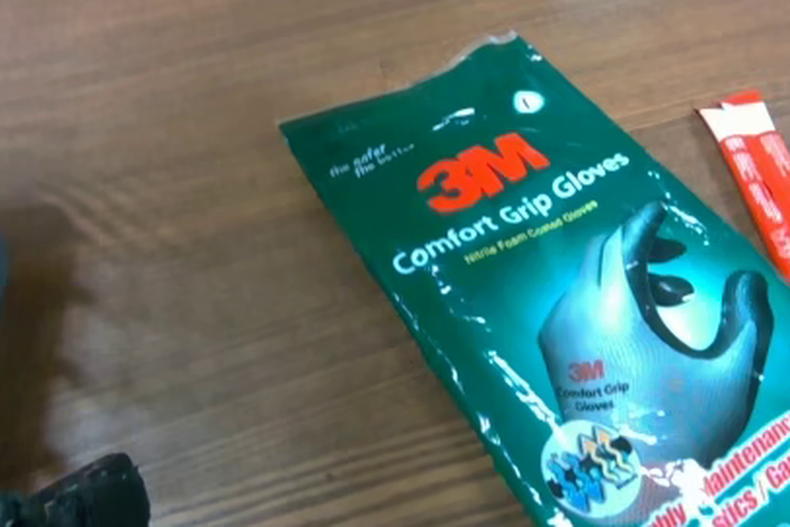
Prompt: What's the distance to the packet at (x=656, y=380) from the camera position?
Response: Approximately 8.5 inches.

Prompt: Left or right: which way must the jaws travel to line up with the packet at (x=656, y=380)?
Response: Going by the photo, right.

